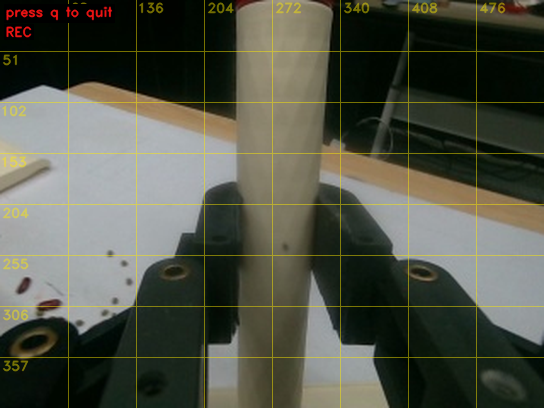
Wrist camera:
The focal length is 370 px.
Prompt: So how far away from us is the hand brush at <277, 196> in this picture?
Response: That's 9.1 cm.

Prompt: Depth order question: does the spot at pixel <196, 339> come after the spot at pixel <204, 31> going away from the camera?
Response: No.

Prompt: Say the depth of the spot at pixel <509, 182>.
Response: Roughly 169.4 cm from the viewpoint.

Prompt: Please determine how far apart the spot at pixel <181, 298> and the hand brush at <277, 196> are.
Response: That's roughly 3.7 cm.

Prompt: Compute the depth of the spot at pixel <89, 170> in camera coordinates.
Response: 42.1 cm.

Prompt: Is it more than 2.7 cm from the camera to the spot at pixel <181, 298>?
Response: Yes.

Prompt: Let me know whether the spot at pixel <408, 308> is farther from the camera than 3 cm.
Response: Yes.

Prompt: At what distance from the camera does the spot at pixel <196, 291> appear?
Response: The depth is 6.7 cm.

